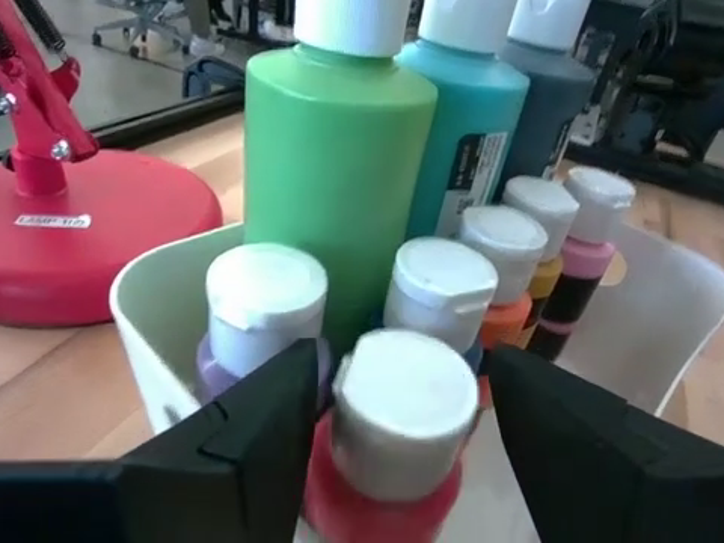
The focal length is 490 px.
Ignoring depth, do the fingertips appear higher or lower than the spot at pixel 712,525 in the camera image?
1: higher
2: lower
1: higher
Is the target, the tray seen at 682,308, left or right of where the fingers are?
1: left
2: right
2: right
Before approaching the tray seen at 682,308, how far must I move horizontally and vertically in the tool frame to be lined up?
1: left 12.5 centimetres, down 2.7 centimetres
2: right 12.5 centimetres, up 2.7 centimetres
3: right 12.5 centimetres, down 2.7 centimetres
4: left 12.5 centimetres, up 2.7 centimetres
3: right 12.5 centimetres, down 2.7 centimetres
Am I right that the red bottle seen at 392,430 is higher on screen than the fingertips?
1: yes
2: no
2: no
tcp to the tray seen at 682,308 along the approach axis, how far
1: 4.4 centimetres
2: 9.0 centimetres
2: 9.0 centimetres
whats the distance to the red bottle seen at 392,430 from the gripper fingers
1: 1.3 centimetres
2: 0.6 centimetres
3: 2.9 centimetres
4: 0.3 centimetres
3: 2.9 centimetres
